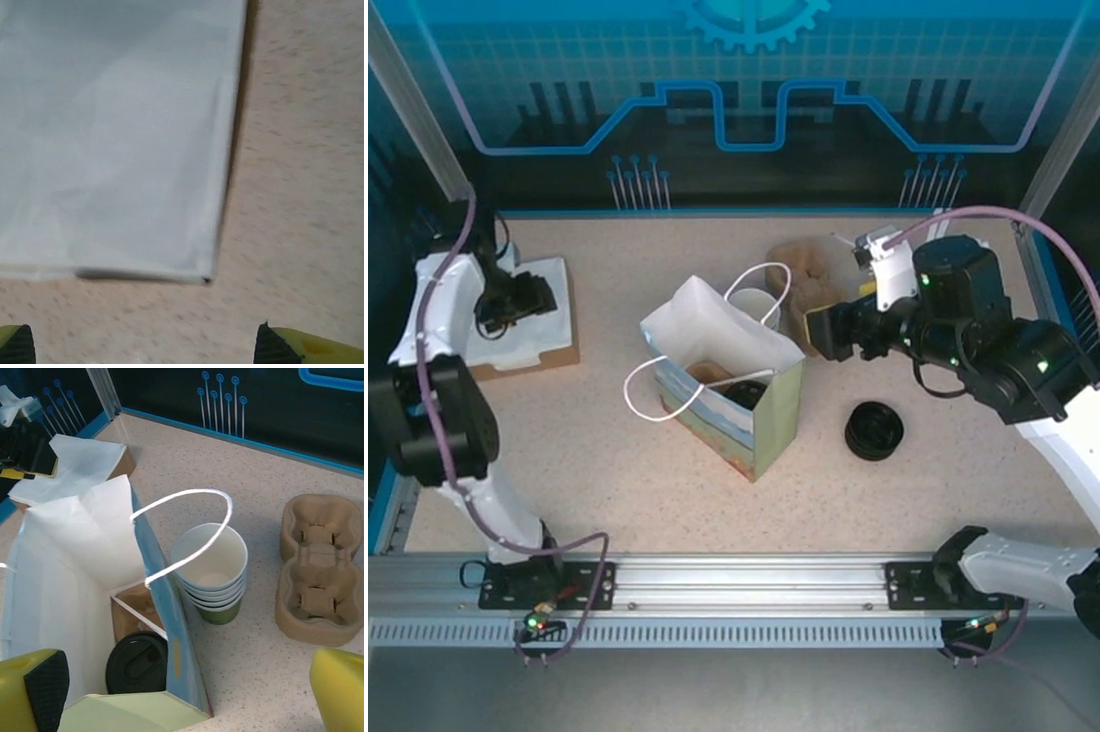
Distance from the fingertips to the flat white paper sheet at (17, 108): 10.7 cm.
